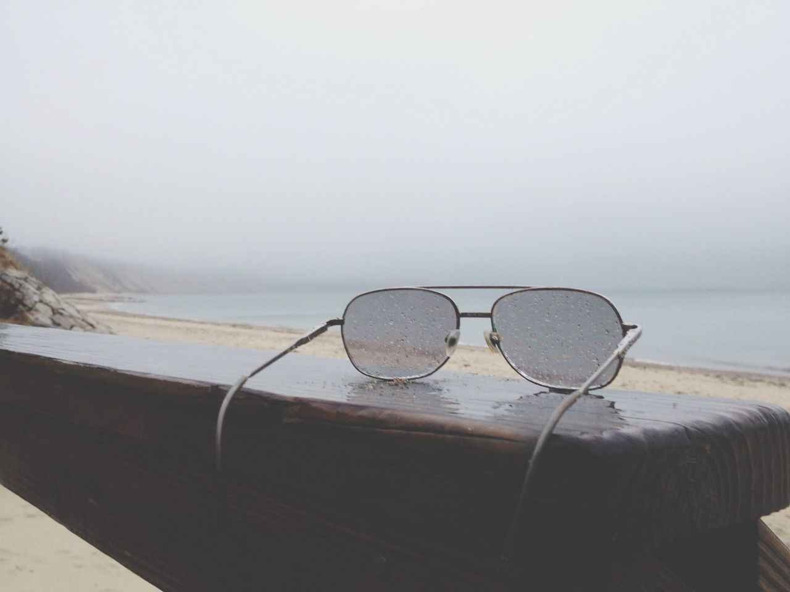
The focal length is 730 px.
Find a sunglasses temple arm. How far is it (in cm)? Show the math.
Position in the image: (550, 428)
Endpoints: (502, 557), (626, 327)
Apparent size = sqrt((626 - 502)**2 + (557 - 327)**2) = 261 px
Actual size ~ 8.7 cm
Distance from the camera = focal length * actual size / apparent size = 730 * 8.7 / 261 = 24.3 cm
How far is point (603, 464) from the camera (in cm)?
23.2
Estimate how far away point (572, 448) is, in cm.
23.6
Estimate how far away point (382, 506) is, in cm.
29.2
